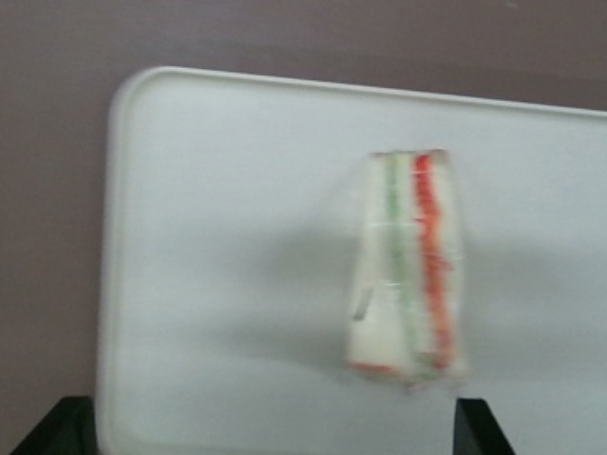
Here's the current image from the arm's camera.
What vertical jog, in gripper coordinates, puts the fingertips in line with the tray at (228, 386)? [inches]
Move 4.0 in down.
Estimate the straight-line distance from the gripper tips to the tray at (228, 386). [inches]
9.8 in away.
